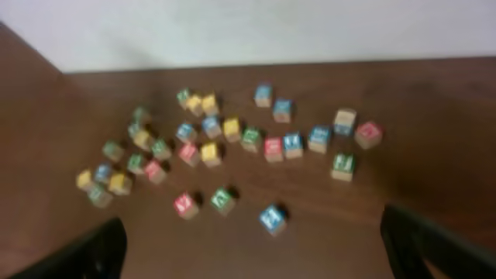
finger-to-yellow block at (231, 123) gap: 16.8 inches
